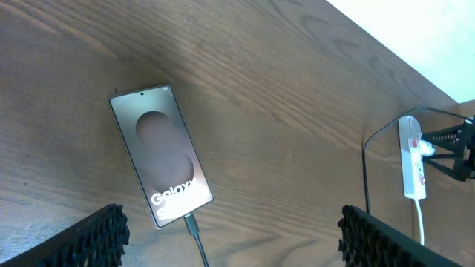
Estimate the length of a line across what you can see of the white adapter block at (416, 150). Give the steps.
Real span: about 20.2 cm
Edge pixels: (414, 118), (421, 198)
Apparent span = sqrt((421 - 414)^2 + (198 - 118)^2) = 80 px
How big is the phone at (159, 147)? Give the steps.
Real span: about 16.0 cm
Edge pixels: (138, 91), (185, 214)
Apparent span = sqrt((185 - 138)^2 + (214 - 91)^2) = 132 px
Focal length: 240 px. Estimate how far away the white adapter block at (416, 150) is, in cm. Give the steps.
Distance from the camera = focal length * real span / apparent span = 240 * 20.2 / 80 = 60.6 cm
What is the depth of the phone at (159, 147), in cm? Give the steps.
Distance from the camera = focal length * real span / apparent span = 240 * 16.0 / 132 = 29.1 cm
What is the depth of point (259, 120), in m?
0.389
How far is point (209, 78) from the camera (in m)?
0.357
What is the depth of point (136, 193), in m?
0.274
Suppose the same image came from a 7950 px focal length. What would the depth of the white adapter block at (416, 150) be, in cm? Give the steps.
Distance from the camera = focal length * real span / apparent span = 7950 * 20.2 / 80 = 2007.4 cm
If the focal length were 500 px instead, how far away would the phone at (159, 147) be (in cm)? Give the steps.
Distance from the camera = focal length * real span / apparent span = 500 * 16.0 / 132 = 60.6 cm
